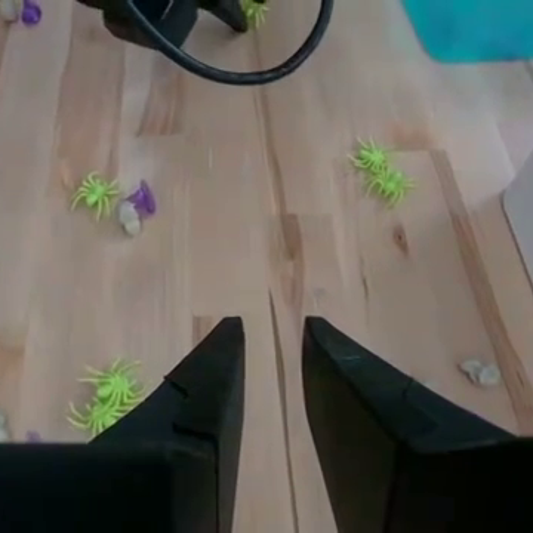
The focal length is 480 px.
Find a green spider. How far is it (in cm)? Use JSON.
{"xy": [96, 191], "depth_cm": 29.5}
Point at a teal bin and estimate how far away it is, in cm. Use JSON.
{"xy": [471, 30], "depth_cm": 34.1}
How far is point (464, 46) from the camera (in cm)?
35.4
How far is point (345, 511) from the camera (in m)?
0.080
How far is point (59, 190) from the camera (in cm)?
29.5
